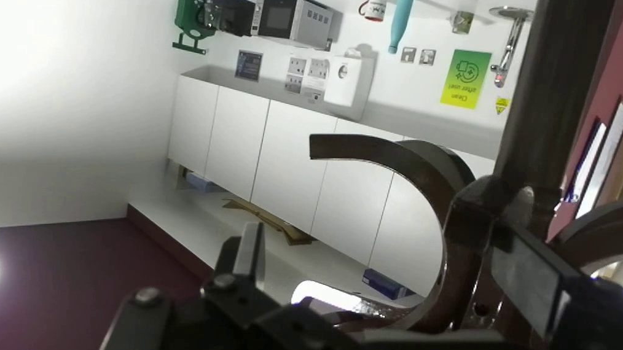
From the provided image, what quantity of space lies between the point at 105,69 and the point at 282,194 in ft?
5.483

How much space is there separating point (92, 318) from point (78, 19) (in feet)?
6.661

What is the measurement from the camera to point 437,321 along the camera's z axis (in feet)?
0.949

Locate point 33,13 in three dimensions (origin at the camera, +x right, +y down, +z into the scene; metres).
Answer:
(-1.819, -1.055, 2.715)

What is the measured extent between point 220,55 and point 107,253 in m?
1.851

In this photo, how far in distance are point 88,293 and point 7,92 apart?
1480 mm

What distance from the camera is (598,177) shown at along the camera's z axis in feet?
6.411

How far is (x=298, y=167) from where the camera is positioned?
2.646m

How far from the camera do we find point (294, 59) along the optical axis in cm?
305.6

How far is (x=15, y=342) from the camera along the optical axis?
1.907m

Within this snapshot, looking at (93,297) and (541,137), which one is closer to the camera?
(541,137)

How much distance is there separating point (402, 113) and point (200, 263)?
161.0 cm

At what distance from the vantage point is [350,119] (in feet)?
8.703

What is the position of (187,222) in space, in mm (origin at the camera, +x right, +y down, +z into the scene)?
(-975, 375, 3266)

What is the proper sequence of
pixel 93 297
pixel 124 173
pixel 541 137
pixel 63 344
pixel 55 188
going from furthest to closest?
pixel 124 173
pixel 55 188
pixel 93 297
pixel 63 344
pixel 541 137

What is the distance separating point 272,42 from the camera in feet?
10.525

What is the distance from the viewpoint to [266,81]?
3.257 m

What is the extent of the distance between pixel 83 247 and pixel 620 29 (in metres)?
3.154

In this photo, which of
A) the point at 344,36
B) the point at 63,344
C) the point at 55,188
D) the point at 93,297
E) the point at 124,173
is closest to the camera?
the point at 63,344

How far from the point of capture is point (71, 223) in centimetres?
321.9

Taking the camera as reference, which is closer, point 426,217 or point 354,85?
point 426,217

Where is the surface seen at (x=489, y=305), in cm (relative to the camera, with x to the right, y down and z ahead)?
(10.3, 7.6, 24.6)
